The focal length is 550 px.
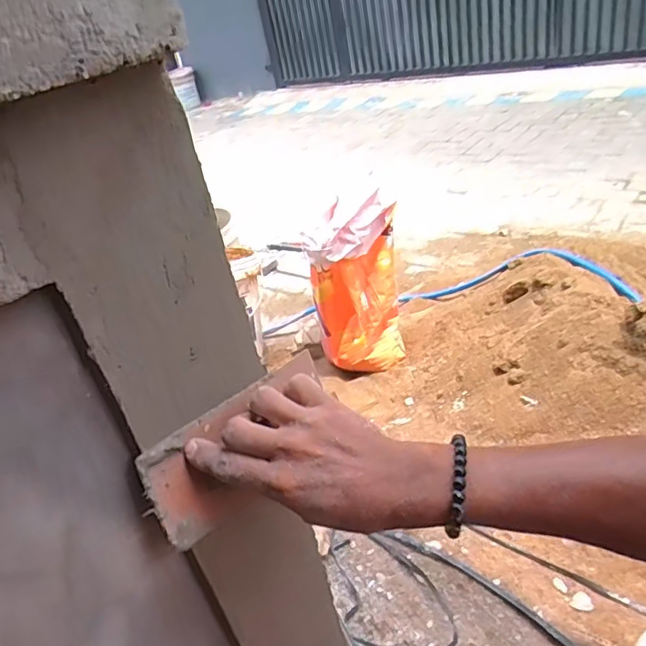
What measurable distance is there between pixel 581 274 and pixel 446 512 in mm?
1130

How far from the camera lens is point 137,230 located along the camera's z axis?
1.068ft

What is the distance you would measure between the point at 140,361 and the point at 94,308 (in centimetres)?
4.8

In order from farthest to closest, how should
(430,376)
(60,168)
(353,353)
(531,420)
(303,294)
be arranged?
(303,294)
(353,353)
(430,376)
(531,420)
(60,168)

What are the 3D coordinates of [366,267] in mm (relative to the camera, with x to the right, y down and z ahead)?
(107, -139, 1377)

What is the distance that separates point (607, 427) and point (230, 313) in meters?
0.805

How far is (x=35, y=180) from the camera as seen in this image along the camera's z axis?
0.282 m

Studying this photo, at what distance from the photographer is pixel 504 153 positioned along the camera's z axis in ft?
8.975

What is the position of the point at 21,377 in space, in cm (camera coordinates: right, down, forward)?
(-16.9, 3.1, 31.1)

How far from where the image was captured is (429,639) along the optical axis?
775 mm

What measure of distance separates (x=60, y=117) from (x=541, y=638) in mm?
826

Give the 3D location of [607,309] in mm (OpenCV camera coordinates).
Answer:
(525, -24, 1021)

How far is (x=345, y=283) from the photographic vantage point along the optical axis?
135.7 centimetres

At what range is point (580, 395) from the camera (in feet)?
3.234

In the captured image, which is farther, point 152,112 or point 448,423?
point 448,423

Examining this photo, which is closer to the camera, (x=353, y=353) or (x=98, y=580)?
(x=98, y=580)

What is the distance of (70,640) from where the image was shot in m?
0.377

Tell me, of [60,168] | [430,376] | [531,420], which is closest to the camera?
[60,168]

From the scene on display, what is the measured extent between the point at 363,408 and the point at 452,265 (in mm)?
829

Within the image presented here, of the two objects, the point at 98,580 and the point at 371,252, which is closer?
the point at 98,580

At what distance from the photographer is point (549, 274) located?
4.188 feet

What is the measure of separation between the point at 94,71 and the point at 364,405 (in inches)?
44.39

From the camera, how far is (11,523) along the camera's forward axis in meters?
0.326
